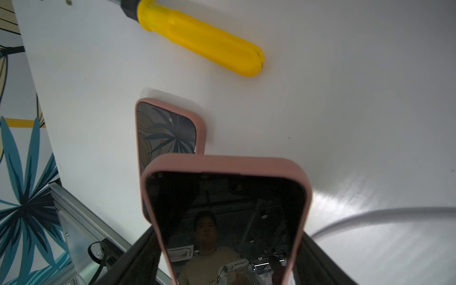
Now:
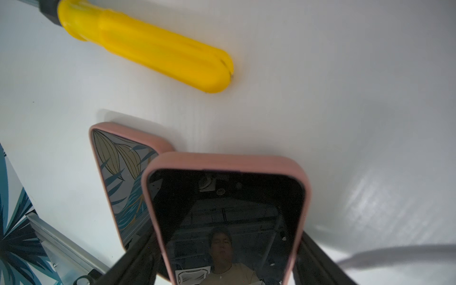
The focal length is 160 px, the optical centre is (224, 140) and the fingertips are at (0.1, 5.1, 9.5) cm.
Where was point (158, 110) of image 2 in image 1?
[196, 90]
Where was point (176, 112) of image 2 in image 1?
[212, 92]
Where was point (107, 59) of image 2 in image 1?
[161, 46]
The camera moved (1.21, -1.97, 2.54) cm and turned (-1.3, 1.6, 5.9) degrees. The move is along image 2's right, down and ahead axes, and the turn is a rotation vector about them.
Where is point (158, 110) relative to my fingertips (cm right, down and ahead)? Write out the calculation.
Same point in image 1: (196, 90)
Lens distortion: small
With the camera's turn undone = (196, 90) rotated by (1.3, -1.6, -5.9) degrees = (186, 89)
Parallax in x = 186 − 158 = 28 px
Pixels from centre = 186 − 224 = -38 px
Depth = (focal length × move right − pixels from centre × move ahead) / parallax = (160 × 1.21 − (-38) × 2.54) / 28 = (193.6 − (-96.52)) / 28 = 290.12 / 28 = 10.4 cm
Right of the camera ≈ -4.3 cm
Down from the camera ≈ -1.8 cm
From the fingertips = (right, down, depth) − fingertips = (-4.3, -1.8, 10.4) − (0.1, 5.1, 9.5) = (-4.4, -6.9, 0.9) cm
Would the fingertips close on that exact spot? no
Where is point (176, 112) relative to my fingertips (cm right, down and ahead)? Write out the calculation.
Same point in image 1: (212, 92)
Lens distortion: small
With the camera's turn undone = (212, 92) rotated by (1.3, -1.6, -5.9) degrees = (202, 90)
Parallax in x = 202 − 176 = 26 px
Pixels from centre = 202 − 224 = -22 px
Depth = (focal length × move right − pixels from centre × move ahead) / parallax = (160 × 1.21 − (-22) × 2.54) / 26 = (193.6 − (-55.88)) / 26 = 249.48 / 26 = 9.6 cm
Right of the camera ≈ -2.9 cm
Down from the camera ≈ -1.5 cm
From the fingertips = (right, down, depth) − fingertips = (-2.9, -1.5, 9.6) − (0.1, 5.1, 9.5) = (-3.0, -6.6, 0.1) cm
Would the fingertips close on that exact spot? no
